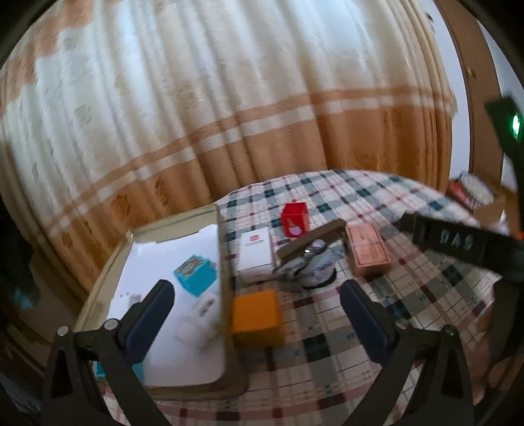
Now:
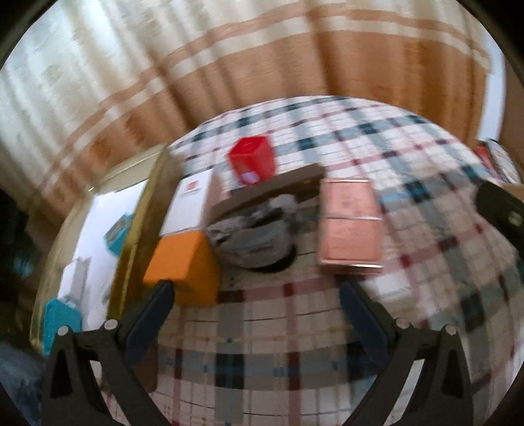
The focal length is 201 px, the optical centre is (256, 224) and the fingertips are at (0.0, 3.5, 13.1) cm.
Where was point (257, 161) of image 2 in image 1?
[302, 219]
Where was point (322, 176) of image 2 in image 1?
[345, 224]
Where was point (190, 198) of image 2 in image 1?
[256, 246]
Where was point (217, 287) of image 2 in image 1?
[291, 299]
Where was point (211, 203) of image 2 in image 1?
[272, 249]
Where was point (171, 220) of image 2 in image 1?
[243, 261]
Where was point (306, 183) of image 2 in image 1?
[334, 231]
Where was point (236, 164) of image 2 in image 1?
[286, 222]
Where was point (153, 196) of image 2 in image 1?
[220, 244]
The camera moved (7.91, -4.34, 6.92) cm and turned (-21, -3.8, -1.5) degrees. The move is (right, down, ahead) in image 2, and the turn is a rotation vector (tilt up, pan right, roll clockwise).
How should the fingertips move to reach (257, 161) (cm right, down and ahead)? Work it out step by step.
In image 1: (302, 219)
Lens distortion: small
Corrected for the turn = (302, 219) rotated by (21, 3.8, 1.5) degrees = (322, 142)
Parallax in x = 322 - 257 = 65 px
Pixels from centre = 322 - 256 = 66 px
Depth = (focal length × move right - pixels from centre × move ahead) / parallax = (201 × 7.91 - 66 × 6.92) / 65 = (1589.91 - 456.72) / 65 = 1133.19 / 65 = 17.4 cm
Right of the camera = (x - centre x) × depth / focal length = (257 - 256) × 17.4 / 201 = 0.1 cm
Down from the camera = (y - centre y) × depth / focal length = (161 - 224) × 17.4 / 201 = -5.5 cm
Offset = (right, down, depth) - fingertips = (0.1, -5.5, 17.4) - (0.0, 3.5, 13.1) = (0.1, -9.0, 4.3) cm
Between the fingers? no
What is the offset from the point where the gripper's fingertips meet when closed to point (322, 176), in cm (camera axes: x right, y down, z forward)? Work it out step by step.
In image 1: (345, 224)
Lens distortion: too large to triangulate
Estimated depth ≈ 15.3 cm
Right of the camera ≈ 5.3 cm
Down from the camera ≈ -3.9 cm
Offset = (right, down, depth) - fingertips = (5.3, -3.9, 15.3) - (0.0, 3.5, 13.1) = (5.3, -7.4, 2.2) cm
Between the fingers? no
